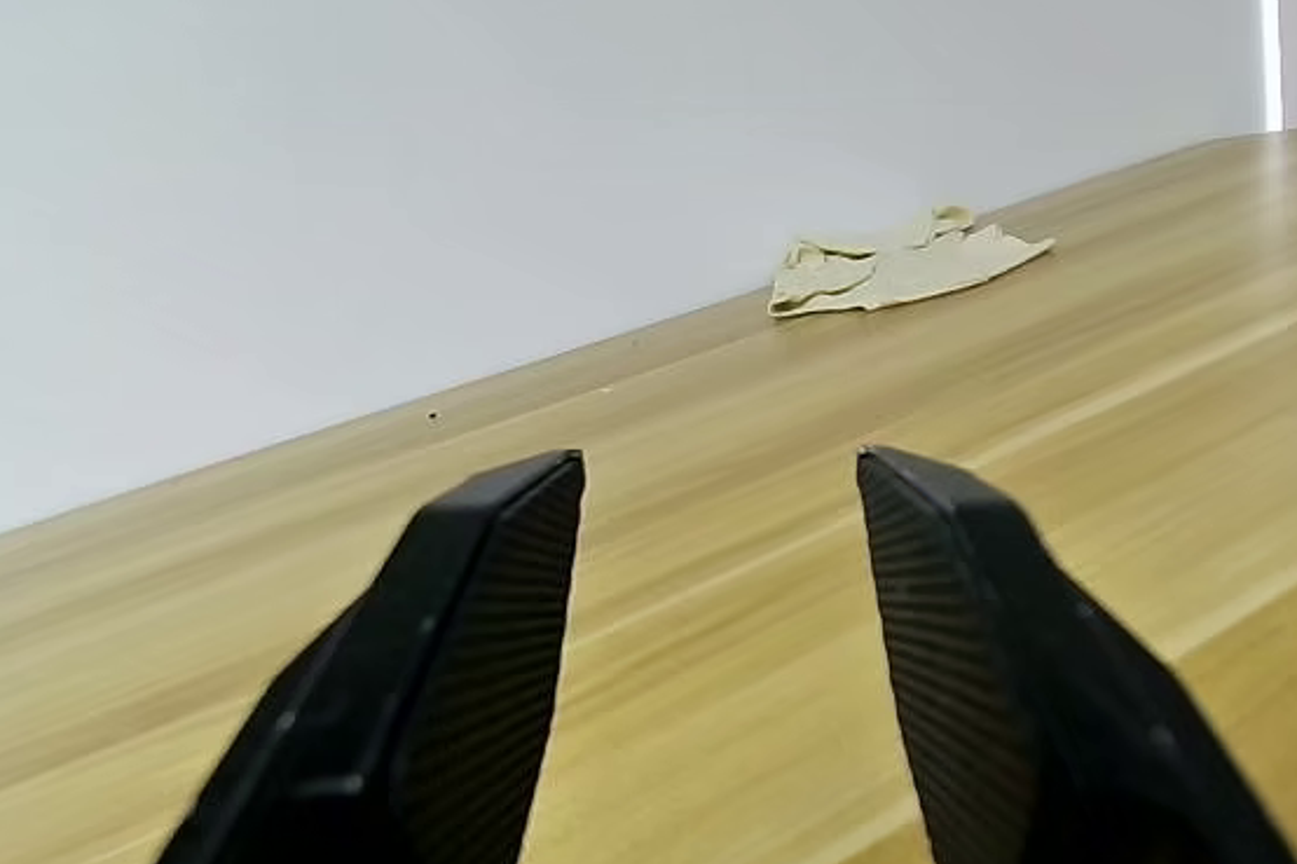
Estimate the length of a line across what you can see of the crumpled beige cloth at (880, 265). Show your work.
Real size ≈ 21.5 cm
Edge pixels: (771, 291), (1013, 235)
Apparent size = √((1013 - 771)² + (291 - 235)²) = 248 px
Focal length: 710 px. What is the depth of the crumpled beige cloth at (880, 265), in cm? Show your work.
Distance = focal length · real size / apparent size = 710 · 21.5 / 248 = 61.6 cm
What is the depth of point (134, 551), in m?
0.454
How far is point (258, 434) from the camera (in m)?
0.583
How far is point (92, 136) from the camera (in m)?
0.502
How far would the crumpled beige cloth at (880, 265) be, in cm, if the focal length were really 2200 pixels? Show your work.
Distance = focal length · real size / apparent size = 2200 · 21.5 / 248 = 190.7 cm
